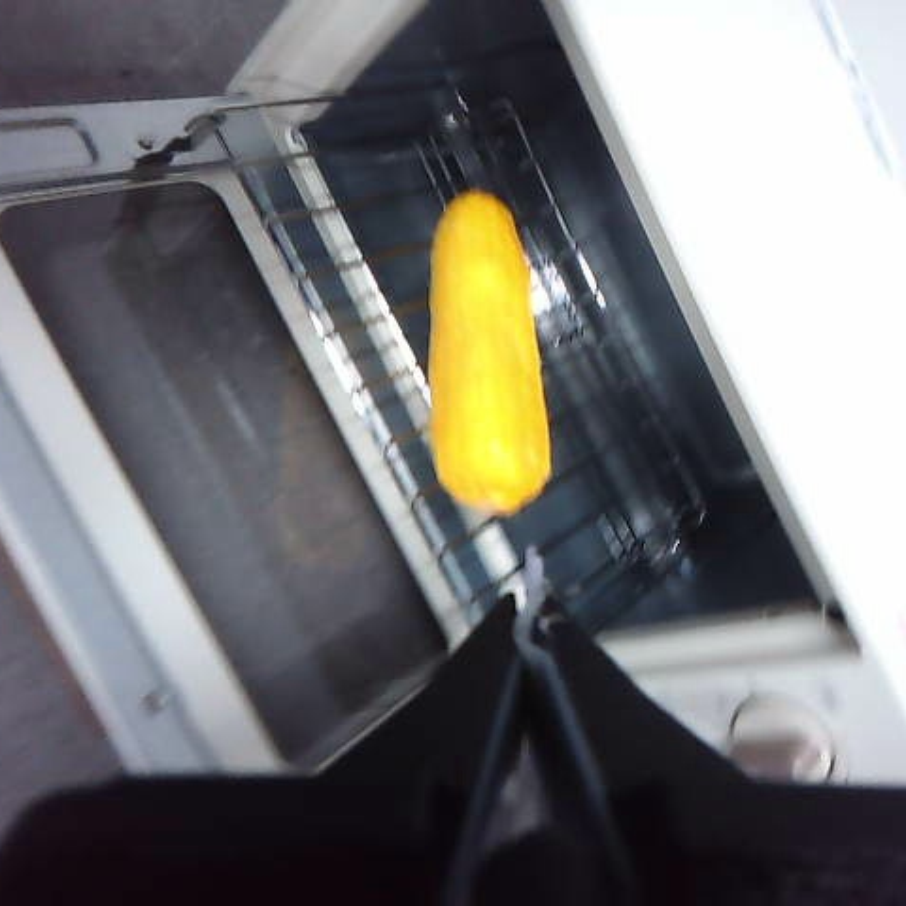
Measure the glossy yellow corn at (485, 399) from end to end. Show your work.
Real size ≈ 12.5 cm
Endpoints: (462, 194), (498, 513)
Size in pixels = √((498 - 462)² + (513 - 194)²) = 321 px
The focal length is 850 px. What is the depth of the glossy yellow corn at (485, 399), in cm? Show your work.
Depth = focal length × real size / size in pixels = 850 × 12.5 / 321 = 33.1 cm
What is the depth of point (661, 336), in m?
0.48
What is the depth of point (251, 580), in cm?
34.8
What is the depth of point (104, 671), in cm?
27.2
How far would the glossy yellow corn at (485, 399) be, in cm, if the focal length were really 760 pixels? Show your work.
Depth = focal length × real size / size in pixels = 760 × 12.5 / 321 = 29.6 cm
